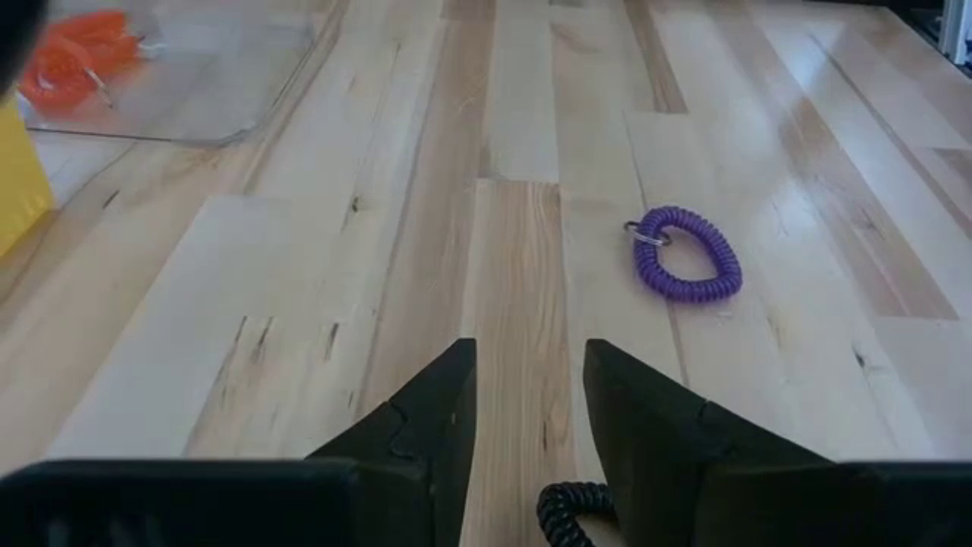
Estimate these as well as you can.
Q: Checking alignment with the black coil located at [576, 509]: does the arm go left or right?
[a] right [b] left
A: a
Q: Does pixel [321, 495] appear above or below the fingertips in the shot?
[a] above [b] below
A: b
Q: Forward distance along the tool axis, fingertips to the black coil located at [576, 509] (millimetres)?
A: 20 mm
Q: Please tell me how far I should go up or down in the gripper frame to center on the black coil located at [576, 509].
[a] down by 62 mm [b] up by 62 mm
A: a
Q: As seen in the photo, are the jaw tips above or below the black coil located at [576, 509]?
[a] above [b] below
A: a
